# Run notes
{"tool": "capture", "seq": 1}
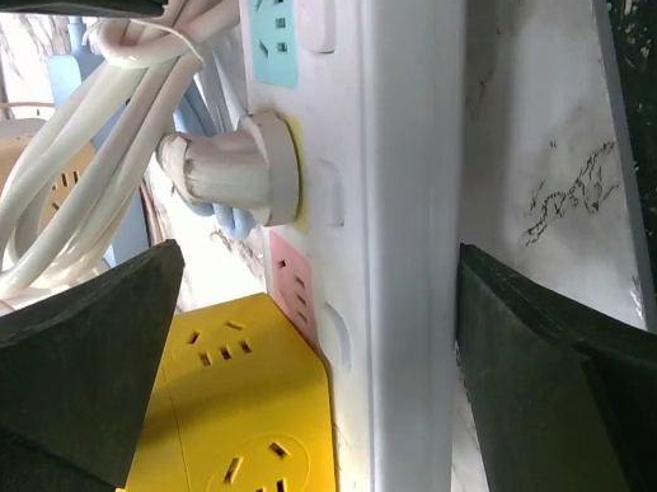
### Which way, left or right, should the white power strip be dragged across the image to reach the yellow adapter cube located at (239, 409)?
Left

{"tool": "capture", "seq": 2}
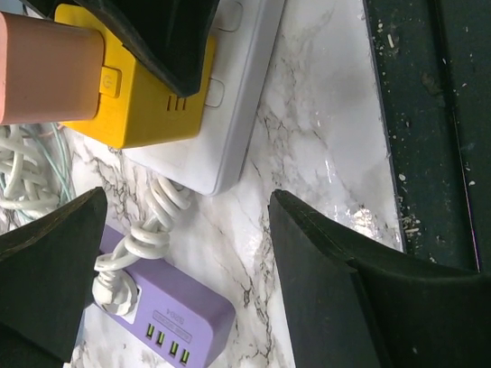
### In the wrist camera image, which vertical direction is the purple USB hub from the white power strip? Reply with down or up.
Down

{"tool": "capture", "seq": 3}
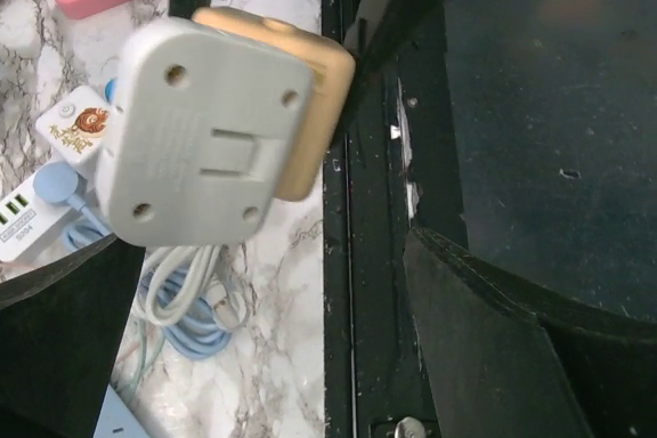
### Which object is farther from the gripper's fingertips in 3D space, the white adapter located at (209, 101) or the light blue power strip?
The light blue power strip

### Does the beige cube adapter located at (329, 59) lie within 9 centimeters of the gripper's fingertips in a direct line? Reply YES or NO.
YES

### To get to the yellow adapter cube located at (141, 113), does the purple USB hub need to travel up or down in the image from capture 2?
Up

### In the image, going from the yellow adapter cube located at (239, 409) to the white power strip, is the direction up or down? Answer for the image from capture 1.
Up

